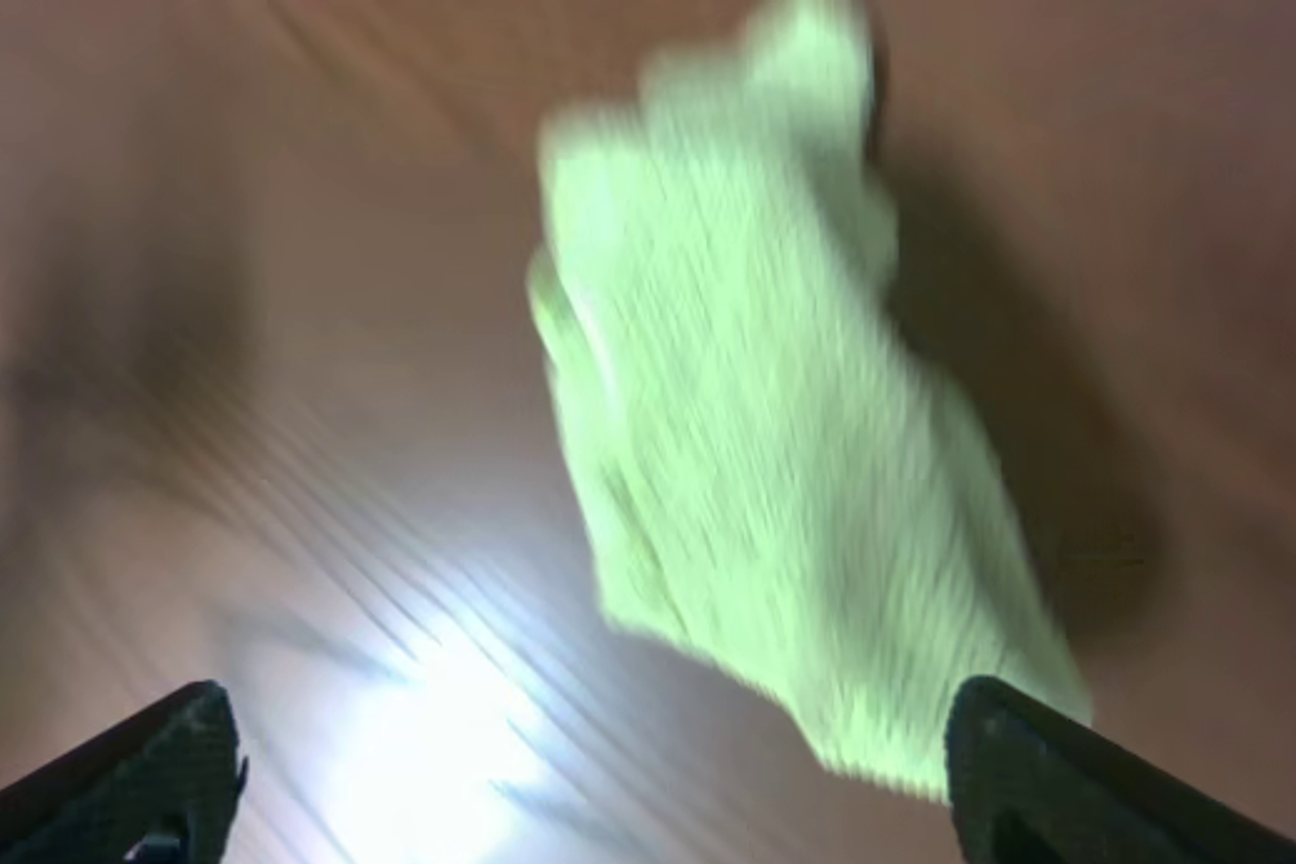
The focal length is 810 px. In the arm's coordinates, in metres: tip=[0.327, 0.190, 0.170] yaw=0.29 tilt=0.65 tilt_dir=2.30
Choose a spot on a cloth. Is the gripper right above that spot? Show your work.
Cloth: pixel (800, 513)
Going straight down, the gripper lands at: (725, 648)
Offset right in the picture ≈ 0.020 m
Offset up in the picture ≈ 0.034 m
Picture right, in the arm's axes = (cos(yaw), sin(yaw)) = (cos(0.29), sin(0.29)) = (0.958, 0.286)
Picture up, in the arm's axes = (-sin(yaw), cos(yaw)) = (-0.286, 0.958)
Move = offset right * picture right + offset up * picture up = 0.020 * (0.958, 0.286) + 0.034 * (-0.286, 0.958) = (0.009, 0.038) m
New position = tip + move = (0.327, 0.190) + (0.009, 0.038) = (0.336, 0.228) m
Length of the move = sqrt(0.009^2 + 0.038^2) = 0.039 m
Lined up (within 0.02 m)? 0.039 >= 0.02, so no
